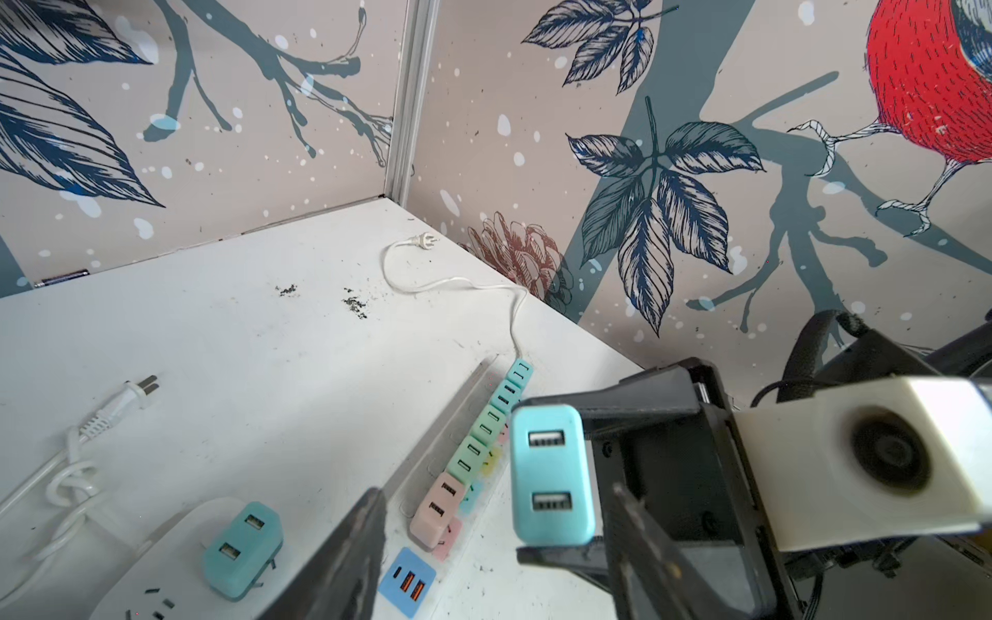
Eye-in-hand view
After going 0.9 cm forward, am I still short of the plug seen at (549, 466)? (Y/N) Y.
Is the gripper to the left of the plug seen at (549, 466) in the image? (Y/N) Y.
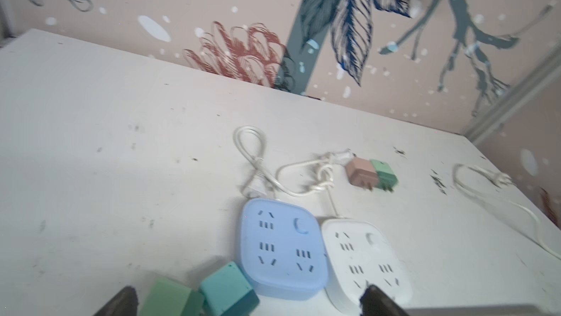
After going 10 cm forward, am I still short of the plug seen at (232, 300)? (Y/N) N.
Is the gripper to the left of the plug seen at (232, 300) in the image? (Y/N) N.
